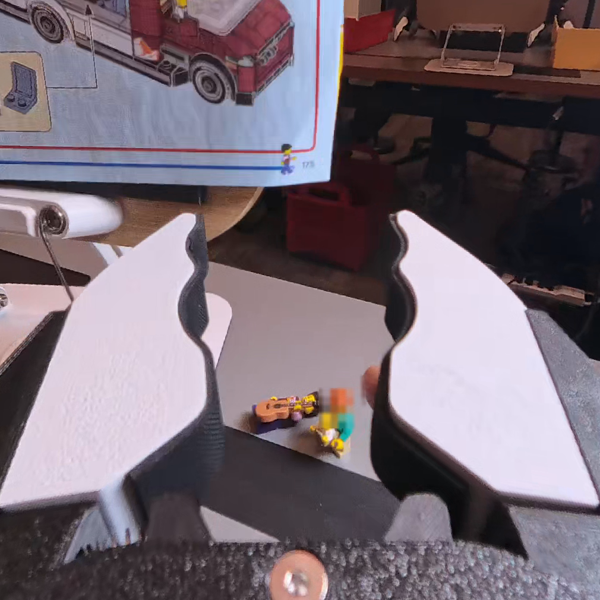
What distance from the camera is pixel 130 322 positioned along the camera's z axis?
90mm

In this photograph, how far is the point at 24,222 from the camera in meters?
0.175

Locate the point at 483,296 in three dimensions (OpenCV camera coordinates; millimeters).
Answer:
(36, -2, 96)

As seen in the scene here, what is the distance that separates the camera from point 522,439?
0.071 m

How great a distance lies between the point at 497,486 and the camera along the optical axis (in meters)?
0.066

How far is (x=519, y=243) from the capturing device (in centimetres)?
165.2

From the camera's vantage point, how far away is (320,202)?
62.98 inches

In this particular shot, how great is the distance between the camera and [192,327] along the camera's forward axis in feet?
0.322

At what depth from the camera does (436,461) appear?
0.069 metres

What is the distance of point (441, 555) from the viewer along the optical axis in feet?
0.182
